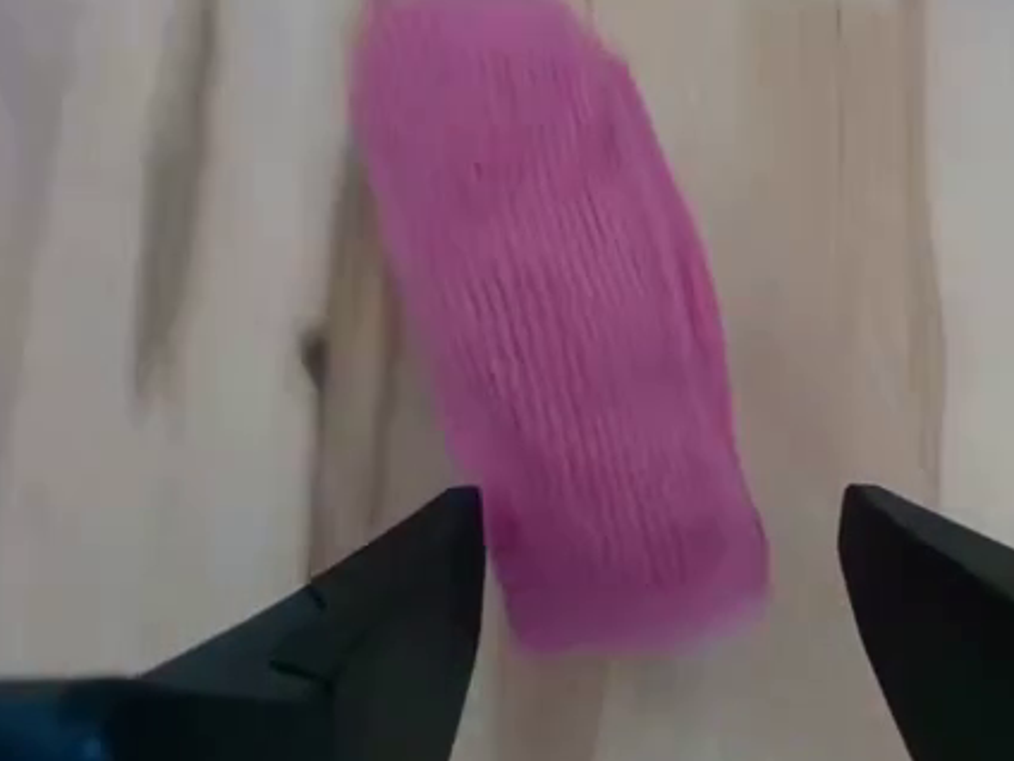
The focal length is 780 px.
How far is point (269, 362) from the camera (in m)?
0.144
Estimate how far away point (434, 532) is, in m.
0.087
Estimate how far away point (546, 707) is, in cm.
14.4
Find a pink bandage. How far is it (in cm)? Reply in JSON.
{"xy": [541, 238], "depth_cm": 10.6}
